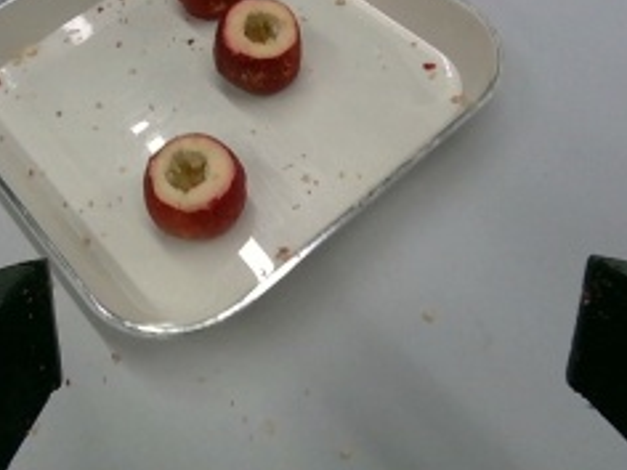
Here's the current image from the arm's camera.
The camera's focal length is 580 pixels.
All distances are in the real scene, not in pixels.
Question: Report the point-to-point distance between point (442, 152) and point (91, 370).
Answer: approximately 12.7 cm

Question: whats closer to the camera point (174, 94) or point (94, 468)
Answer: point (94, 468)

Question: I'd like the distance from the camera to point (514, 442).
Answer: approximately 15.2 cm

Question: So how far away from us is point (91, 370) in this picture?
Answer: approximately 16.0 cm

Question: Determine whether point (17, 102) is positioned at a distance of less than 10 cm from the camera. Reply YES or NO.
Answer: NO

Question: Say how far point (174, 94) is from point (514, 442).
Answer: approximately 15.1 cm

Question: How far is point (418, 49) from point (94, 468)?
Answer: approximately 16.9 cm

